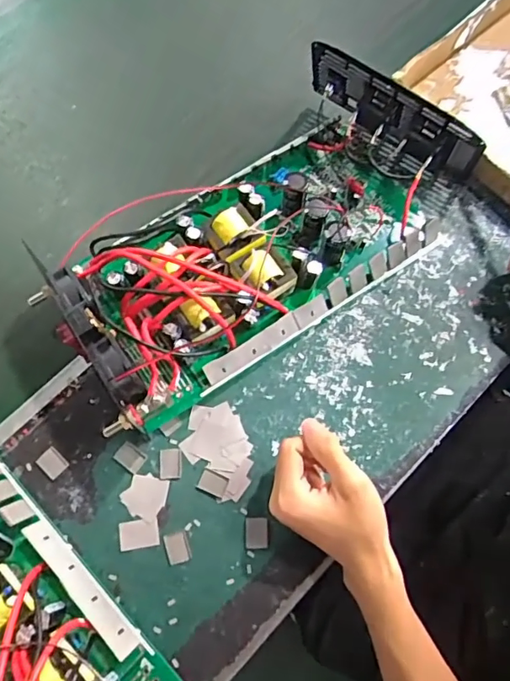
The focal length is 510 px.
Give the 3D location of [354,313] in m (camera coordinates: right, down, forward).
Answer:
(0.095, -0.026, 0.483)

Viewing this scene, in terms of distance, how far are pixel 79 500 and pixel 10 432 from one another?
3.56 inches

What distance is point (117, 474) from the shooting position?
442 mm

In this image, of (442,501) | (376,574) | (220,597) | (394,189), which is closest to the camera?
(376,574)

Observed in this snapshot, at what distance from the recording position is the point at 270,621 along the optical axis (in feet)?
1.33

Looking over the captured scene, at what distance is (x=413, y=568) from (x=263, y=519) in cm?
23.5

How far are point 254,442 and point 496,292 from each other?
270mm

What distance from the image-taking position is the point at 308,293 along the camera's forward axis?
19.19 inches

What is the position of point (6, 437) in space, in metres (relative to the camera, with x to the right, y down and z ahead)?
(-0.224, 0.087, 0.458)

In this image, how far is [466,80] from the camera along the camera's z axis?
0.56 metres

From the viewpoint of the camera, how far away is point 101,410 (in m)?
0.46

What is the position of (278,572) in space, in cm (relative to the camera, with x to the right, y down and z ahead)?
(2.0, 18.9, 41.5)

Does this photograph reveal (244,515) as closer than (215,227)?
Yes

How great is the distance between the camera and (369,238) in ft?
1.64

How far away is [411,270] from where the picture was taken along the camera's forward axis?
49.4cm

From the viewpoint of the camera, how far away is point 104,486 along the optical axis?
1.443 ft

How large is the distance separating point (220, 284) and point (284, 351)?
0.09m

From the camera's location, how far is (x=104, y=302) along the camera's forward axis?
0.49 metres

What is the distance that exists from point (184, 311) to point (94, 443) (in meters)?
0.14

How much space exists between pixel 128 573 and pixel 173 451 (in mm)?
104

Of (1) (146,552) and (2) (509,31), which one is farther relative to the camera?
(2) (509,31)

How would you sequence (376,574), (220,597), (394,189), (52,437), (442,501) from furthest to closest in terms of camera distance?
(442,501)
(394,189)
(52,437)
(220,597)
(376,574)

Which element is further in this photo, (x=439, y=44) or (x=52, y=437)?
(x=439, y=44)
